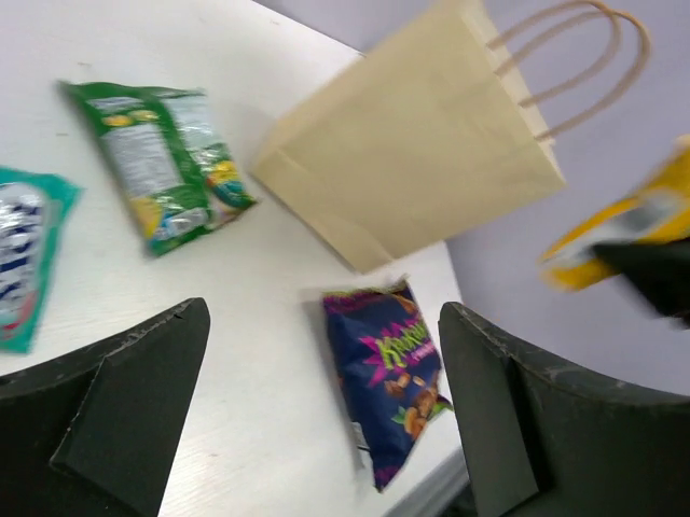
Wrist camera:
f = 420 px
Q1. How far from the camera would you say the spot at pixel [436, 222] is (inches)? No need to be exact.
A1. 19

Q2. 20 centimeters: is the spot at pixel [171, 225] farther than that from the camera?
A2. yes

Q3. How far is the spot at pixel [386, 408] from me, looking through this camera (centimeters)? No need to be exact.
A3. 48

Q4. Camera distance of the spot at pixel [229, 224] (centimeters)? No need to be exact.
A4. 46

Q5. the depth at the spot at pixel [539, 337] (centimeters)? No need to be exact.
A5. 74

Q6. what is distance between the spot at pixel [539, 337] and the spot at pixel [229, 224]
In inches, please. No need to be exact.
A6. 23

